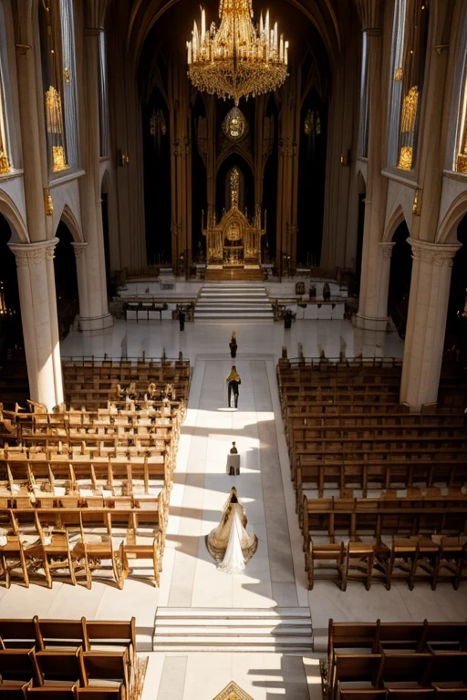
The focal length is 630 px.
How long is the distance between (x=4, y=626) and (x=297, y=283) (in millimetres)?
25703

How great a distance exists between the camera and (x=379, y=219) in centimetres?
2525

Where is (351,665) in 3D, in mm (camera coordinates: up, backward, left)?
(-4028, -8070, -1505)

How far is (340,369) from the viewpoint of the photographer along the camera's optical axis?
20.1 m

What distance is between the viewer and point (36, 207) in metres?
16.8

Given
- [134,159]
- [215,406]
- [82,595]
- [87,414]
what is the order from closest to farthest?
[82,595], [87,414], [215,406], [134,159]

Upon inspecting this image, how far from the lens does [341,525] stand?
1197 cm

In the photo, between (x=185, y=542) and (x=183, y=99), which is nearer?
(x=185, y=542)

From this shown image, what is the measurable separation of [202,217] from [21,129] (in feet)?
67.9

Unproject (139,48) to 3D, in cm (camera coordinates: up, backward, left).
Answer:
(1567, -3291, 491)

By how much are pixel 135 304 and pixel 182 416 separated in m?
13.8

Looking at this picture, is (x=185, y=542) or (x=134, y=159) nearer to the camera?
(x=185, y=542)

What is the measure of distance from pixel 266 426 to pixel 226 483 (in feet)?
11.5

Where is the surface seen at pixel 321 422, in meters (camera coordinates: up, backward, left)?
(-1.78, -15.55, -2.16)

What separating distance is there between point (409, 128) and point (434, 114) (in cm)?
477

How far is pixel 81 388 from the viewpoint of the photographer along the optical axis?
19.3 meters

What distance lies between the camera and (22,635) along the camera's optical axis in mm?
8508

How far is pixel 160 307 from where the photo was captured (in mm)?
29406

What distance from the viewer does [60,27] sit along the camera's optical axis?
818 inches

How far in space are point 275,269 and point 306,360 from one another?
47.2 feet

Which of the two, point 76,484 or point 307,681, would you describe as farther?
point 76,484

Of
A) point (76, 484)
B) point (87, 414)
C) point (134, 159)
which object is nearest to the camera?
point (76, 484)

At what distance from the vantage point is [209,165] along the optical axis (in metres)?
36.4
